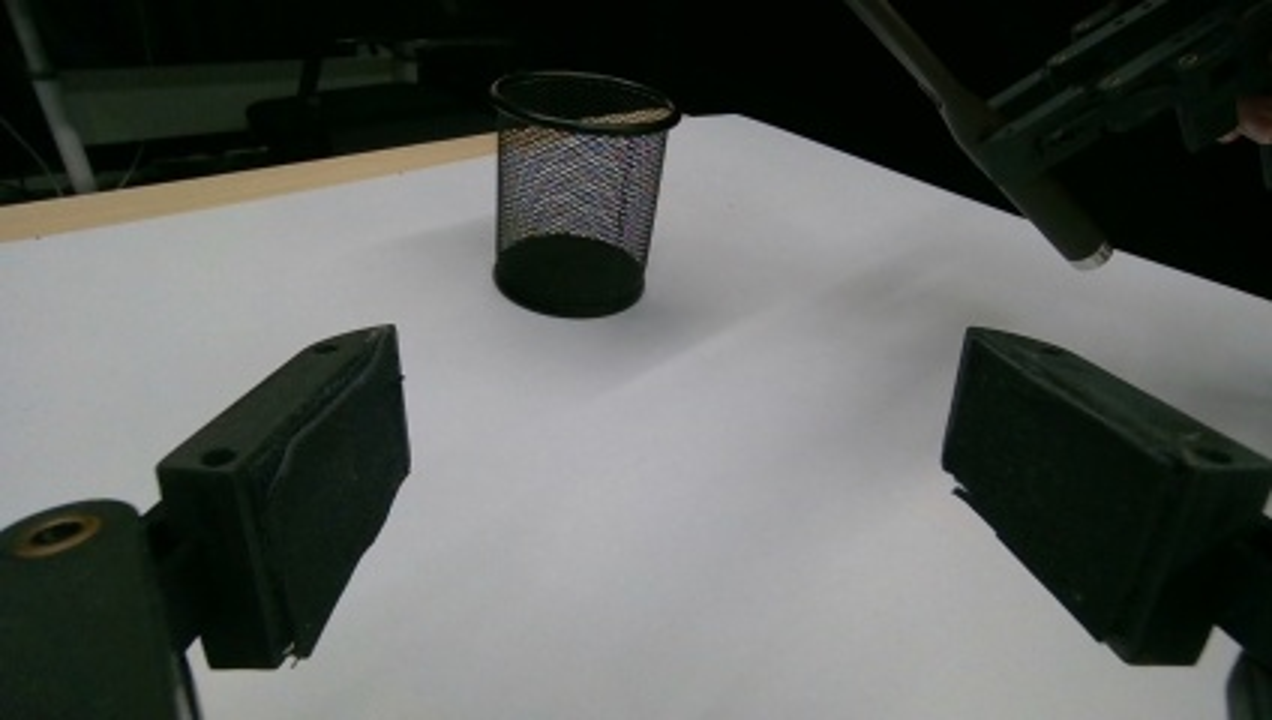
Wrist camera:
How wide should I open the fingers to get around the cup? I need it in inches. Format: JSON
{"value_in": 3.1}
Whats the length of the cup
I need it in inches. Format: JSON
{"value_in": 5.1}
